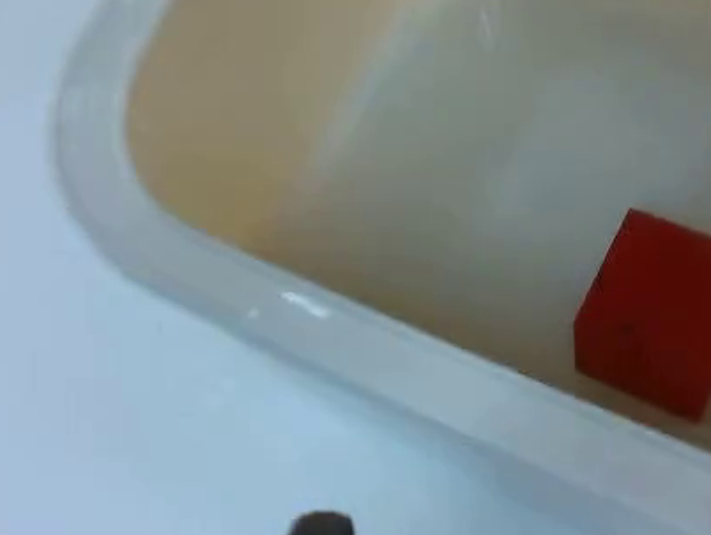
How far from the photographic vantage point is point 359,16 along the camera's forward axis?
18.88 inches

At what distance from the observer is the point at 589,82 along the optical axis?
477mm

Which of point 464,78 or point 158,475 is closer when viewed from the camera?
point 158,475

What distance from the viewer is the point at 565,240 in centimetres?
44.5

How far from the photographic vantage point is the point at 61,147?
0.353 m

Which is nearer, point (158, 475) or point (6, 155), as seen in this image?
point (158, 475)

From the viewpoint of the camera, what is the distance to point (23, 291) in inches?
18.84

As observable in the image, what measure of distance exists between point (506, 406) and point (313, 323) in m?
0.059

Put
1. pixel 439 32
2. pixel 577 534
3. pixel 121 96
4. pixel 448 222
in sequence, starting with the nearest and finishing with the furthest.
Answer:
pixel 121 96
pixel 577 534
pixel 448 222
pixel 439 32

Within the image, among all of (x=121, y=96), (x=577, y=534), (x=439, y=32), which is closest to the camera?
(x=121, y=96)

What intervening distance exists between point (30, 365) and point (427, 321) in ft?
0.550

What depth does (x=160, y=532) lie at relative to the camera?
16.43 inches

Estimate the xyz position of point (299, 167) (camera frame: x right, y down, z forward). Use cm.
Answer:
(-2.4, -4.4, 47.5)

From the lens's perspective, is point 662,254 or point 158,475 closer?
point 662,254

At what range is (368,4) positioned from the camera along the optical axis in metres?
0.482

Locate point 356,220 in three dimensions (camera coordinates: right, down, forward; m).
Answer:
(0.000, -0.020, 0.468)

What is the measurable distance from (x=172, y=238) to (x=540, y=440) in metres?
0.125

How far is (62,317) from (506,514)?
20.6 cm

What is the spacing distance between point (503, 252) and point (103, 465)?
183 millimetres

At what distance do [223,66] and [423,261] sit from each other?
0.380ft

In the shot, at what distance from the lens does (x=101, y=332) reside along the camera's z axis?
0.462 meters

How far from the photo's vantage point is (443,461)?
412 mm

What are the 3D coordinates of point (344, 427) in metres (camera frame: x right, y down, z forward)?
(-0.005, 0.063, 0.425)
